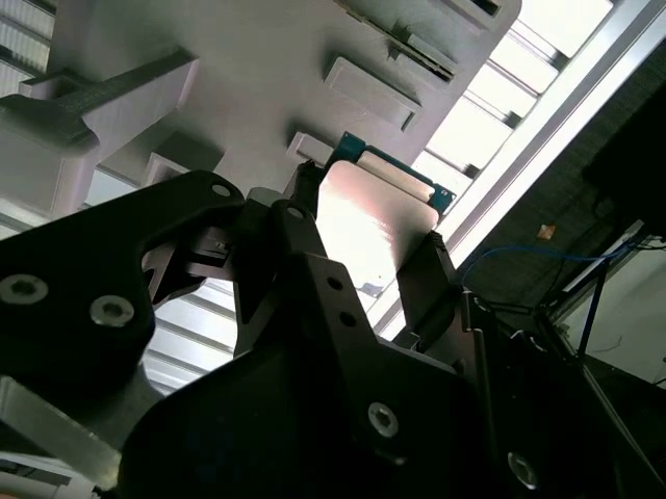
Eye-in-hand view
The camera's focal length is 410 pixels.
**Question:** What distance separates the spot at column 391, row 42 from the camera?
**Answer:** 22.6 centimeters or so.

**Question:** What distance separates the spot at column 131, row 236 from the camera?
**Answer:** 8.1 centimeters or so.

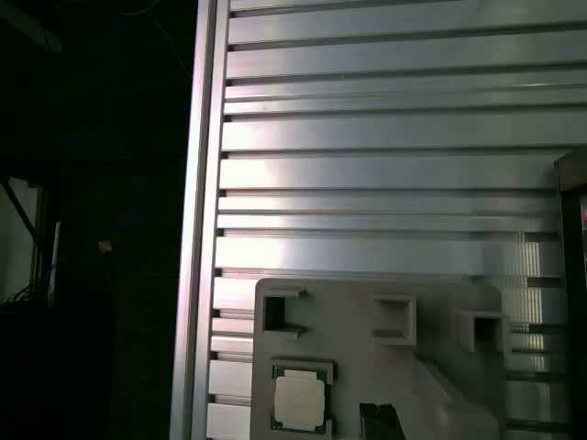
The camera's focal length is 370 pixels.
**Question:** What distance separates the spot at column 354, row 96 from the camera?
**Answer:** 34.6 centimeters or so.

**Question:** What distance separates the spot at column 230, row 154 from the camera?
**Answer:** 35.8 centimeters or so.

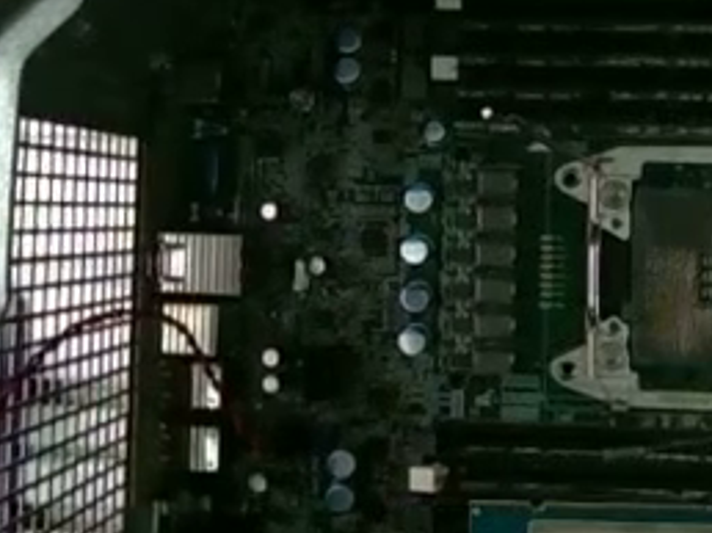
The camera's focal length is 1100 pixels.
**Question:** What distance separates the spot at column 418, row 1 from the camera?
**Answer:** 31.6 centimeters or so.

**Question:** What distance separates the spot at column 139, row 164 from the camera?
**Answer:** 29.6 centimeters or so.

